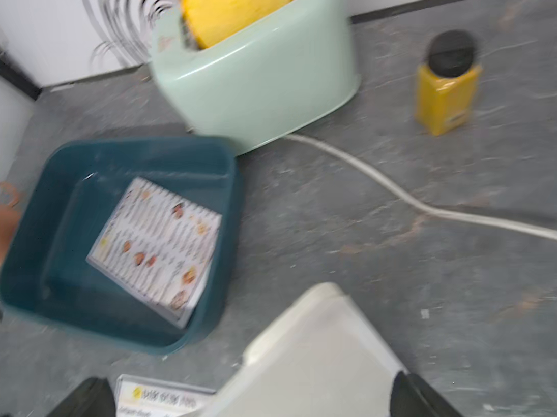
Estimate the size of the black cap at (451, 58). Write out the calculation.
Real size ≈ 4.2 cm
Edges: (451, 30), (451, 77)
Apparent size = 77 - 30 = 47 px
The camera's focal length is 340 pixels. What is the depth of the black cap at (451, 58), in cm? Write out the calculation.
Distance from the camera = focal length × real size / apparent size = 340 × 4.2 / 47 = 30.4 cm
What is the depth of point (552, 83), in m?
0.371
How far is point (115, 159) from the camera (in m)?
0.539
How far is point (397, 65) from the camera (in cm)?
45.4
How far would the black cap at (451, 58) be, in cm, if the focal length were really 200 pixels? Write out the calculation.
Distance from the camera = focal length × real size / apparent size = 200 × 4.2 / 47 = 17.9 cm
